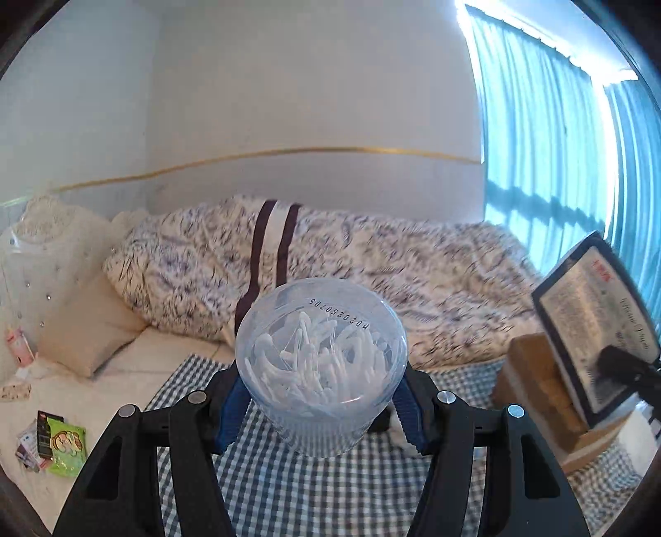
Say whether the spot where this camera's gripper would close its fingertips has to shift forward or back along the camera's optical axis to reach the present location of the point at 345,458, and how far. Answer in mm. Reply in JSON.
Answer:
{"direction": "forward", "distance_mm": 230}

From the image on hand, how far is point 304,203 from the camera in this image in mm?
1269

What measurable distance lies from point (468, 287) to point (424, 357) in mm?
303

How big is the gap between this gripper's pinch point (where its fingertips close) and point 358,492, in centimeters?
33.8

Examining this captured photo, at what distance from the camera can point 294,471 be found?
1.109 feet

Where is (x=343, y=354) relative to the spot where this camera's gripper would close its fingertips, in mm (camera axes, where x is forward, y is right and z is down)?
(-44, 8, -10)

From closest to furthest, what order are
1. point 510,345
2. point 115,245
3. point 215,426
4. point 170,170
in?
1. point 215,426
2. point 510,345
3. point 115,245
4. point 170,170

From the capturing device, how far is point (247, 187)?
1.27 meters

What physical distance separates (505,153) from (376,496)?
5.644 feet

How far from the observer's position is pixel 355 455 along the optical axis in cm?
36.5

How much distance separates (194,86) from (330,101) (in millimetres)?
861

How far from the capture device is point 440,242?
0.80 metres

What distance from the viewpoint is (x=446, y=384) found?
0.49m

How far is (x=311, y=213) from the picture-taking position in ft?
3.09

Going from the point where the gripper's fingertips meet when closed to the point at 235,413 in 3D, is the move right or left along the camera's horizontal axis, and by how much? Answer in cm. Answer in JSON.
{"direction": "left", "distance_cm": 3.0}

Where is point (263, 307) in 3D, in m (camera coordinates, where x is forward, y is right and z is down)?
(0.099, -0.023, 0.010)

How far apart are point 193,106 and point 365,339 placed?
168.7 cm

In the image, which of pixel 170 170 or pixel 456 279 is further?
pixel 170 170

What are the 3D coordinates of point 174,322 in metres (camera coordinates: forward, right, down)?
(0.653, -0.429, 0.114)

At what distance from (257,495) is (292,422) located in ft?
1.19

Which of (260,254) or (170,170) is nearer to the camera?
(260,254)

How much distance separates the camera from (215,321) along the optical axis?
0.60 m

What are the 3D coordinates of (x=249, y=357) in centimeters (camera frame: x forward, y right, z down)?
(8.5, -2.5, 2.6)

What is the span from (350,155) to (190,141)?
3.114 feet

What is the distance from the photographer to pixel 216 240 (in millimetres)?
833

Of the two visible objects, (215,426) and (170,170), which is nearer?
(215,426)

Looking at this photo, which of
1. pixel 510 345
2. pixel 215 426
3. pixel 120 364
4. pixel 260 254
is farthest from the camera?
pixel 260 254
